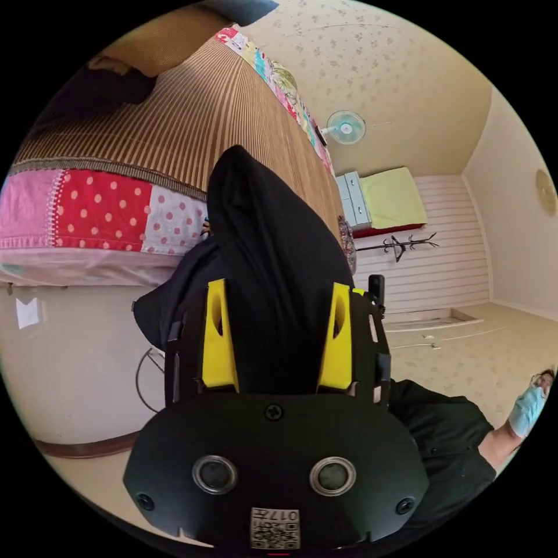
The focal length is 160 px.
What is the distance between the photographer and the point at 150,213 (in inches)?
5.59

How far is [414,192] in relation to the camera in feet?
5.655

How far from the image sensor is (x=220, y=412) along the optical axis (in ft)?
0.145

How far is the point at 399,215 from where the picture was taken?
6.249 ft

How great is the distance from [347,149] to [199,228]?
2361 millimetres

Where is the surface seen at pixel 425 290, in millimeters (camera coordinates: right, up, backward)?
(2352, -98, -2076)

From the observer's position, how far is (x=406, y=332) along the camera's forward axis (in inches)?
57.67

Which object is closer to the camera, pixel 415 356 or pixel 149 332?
pixel 149 332

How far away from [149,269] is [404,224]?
2.754 meters

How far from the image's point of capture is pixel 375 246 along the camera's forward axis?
2364 millimetres

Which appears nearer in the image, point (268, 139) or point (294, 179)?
point (268, 139)

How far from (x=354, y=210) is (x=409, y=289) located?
1556 millimetres

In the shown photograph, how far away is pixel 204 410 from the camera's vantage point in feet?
0.144

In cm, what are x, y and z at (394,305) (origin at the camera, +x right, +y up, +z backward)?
(188.4, -34.2, -235.6)

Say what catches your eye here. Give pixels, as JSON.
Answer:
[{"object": "black pants", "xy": [268, 256]}, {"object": "bed", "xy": [192, 117]}]

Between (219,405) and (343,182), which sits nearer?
(219,405)

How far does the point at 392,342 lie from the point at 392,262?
5.015 ft

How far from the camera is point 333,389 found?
5.8cm
